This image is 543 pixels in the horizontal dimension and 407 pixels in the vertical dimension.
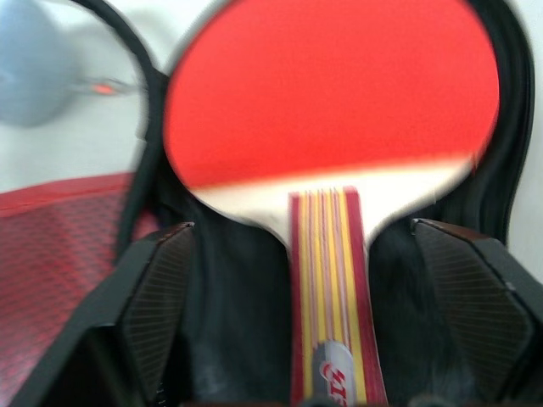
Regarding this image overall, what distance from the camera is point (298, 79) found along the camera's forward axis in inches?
6.29

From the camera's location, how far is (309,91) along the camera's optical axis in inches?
6.13

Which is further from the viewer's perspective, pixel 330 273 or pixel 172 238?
pixel 330 273

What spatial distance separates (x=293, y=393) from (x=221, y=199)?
0.259 feet

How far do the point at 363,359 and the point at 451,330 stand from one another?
32 mm

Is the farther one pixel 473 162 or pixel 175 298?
pixel 473 162

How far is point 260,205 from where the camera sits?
0.456 ft

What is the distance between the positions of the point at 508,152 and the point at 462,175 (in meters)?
0.022

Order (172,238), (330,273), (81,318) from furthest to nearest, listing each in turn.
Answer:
(330,273)
(172,238)
(81,318)

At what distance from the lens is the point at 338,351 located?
108 mm

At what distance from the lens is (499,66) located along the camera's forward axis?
14.3 centimetres

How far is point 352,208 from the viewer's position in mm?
129

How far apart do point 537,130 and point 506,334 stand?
10.9 cm

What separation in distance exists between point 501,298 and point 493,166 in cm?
8.4

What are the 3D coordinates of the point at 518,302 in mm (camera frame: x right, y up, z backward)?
(47, -18, -61)

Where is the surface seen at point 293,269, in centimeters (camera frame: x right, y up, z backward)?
(1.0, -2.5, -12.5)

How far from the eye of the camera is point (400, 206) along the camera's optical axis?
0.415 ft

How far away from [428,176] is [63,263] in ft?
0.559

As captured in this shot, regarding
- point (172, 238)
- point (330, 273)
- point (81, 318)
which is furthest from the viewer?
point (330, 273)

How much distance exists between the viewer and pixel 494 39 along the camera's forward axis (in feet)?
0.485

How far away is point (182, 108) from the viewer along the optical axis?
16.6 centimetres

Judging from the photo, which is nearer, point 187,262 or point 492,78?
point 187,262

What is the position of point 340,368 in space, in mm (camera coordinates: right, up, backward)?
(23, -52, -105)
